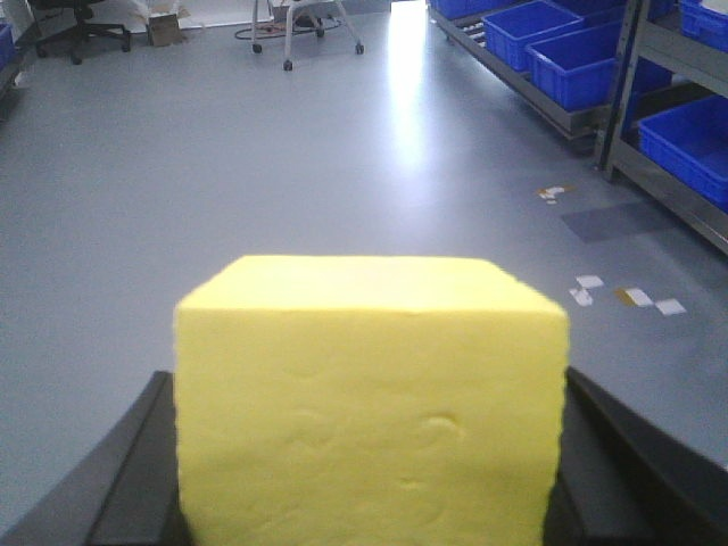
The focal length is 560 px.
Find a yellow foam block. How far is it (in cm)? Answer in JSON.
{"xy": [367, 400], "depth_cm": 7.9}
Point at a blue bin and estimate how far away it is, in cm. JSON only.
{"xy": [521, 25], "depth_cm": 274.3}
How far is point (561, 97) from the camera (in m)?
2.15
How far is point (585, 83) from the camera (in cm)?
210.4
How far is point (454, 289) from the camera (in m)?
0.09
